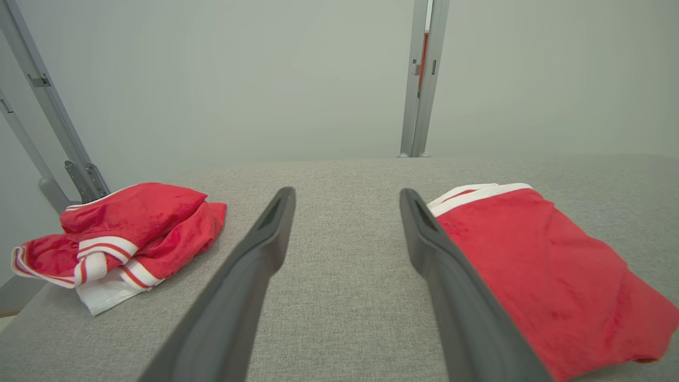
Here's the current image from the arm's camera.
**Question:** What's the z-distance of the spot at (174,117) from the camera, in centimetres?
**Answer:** about 72.2 centimetres

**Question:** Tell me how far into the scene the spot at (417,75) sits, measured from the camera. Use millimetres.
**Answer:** about 670 millimetres

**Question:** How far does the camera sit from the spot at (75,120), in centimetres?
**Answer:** about 71.9 centimetres

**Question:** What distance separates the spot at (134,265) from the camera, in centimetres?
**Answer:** about 23.6 centimetres

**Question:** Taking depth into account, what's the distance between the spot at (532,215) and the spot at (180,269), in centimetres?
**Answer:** about 34.6 centimetres

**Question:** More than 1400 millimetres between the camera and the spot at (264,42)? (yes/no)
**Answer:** no

